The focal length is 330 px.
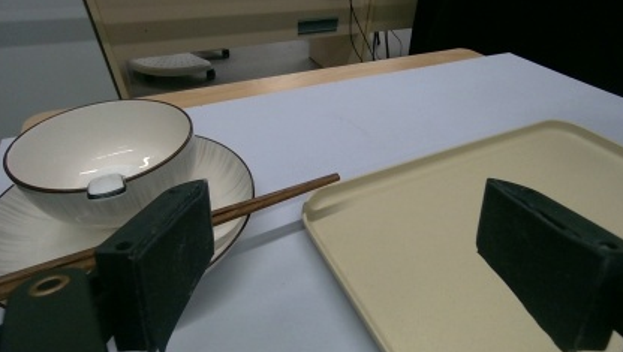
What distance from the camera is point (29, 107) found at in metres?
1.131

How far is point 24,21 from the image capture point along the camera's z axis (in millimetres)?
1001

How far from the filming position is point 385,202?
291 mm

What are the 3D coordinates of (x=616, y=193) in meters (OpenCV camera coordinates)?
(0.299, 0.018, 0.317)

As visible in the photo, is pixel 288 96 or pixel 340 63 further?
pixel 340 63

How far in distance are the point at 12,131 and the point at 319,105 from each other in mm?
1294

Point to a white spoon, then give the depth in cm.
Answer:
(107, 184), 16.7 cm

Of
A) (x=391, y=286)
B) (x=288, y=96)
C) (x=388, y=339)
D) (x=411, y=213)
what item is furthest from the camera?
(x=288, y=96)

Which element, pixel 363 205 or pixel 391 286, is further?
pixel 363 205

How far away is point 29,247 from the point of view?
0.226 metres

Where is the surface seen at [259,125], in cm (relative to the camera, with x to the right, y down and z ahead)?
(-6.1, -6.0, 38.4)

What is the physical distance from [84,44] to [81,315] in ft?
4.514

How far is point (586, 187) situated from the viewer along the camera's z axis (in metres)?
0.322

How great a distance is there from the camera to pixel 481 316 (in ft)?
0.697

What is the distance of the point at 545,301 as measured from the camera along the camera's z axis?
7.2 cm

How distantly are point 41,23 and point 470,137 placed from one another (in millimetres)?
1299

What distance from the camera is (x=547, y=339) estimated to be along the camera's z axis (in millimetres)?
203

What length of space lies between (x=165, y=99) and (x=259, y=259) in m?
0.303
